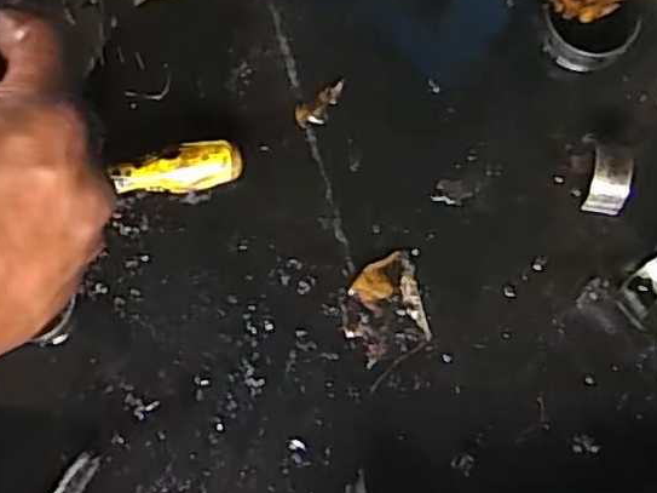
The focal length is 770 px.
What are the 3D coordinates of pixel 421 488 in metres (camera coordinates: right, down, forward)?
(0.062, 0.160, 0.512)

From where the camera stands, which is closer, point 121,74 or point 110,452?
point 110,452

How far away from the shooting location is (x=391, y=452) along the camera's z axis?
1.691 ft

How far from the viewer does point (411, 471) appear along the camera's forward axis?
1.687 feet

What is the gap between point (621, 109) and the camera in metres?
0.558

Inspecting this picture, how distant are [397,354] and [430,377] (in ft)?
0.088

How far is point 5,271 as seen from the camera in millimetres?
220

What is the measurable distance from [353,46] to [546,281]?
218mm

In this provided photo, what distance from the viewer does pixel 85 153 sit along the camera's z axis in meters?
0.234

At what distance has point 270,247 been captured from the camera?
21.08 inches

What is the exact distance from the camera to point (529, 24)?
0.567m

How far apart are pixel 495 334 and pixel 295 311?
0.138 m

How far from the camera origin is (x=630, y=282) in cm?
53.1

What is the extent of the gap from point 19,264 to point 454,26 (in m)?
0.423

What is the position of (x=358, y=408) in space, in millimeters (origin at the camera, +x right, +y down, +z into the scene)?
(20, 109, 519)

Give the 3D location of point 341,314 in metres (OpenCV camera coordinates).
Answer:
(0.009, 0.046, 0.527)

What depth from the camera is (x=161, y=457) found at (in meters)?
0.508

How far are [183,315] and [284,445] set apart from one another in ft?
0.362

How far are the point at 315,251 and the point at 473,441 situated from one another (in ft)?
0.548
